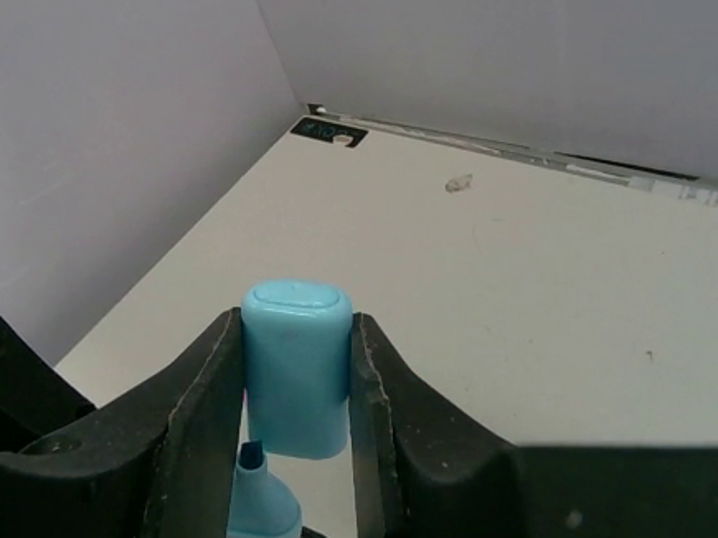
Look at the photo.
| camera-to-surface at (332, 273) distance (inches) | 26 |
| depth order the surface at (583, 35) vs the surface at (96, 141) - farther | surface at (96, 141) |
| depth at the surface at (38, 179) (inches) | 25 |
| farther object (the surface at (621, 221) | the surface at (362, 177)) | surface at (362, 177) |
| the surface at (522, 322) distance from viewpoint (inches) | 22 |
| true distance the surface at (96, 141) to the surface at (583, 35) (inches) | 20 |
